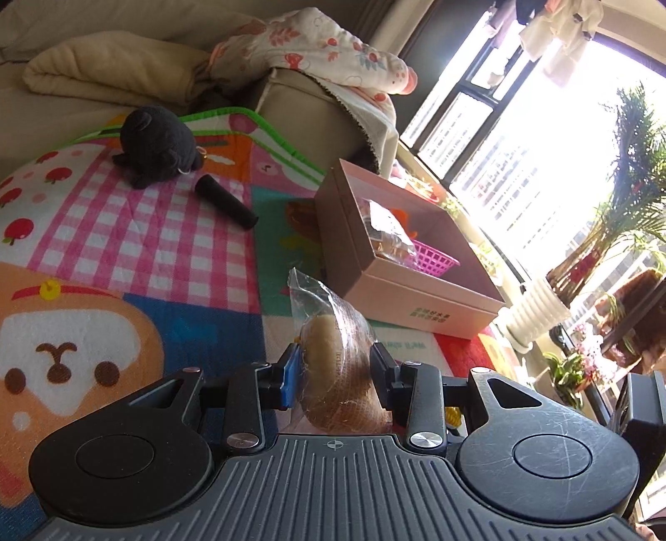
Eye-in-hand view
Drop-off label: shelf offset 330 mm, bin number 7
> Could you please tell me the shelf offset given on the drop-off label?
330 mm
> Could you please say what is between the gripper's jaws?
A bread roll in a clear plastic bag
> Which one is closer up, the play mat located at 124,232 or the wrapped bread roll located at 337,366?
the wrapped bread roll
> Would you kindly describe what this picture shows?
A black gripper reaches over a colourful cartoon-patterned mat in a bright room, with a bagged bread roll, a pink box, a dark plush toy and a potted plant by the window.
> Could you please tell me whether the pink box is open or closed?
The pink box is open.
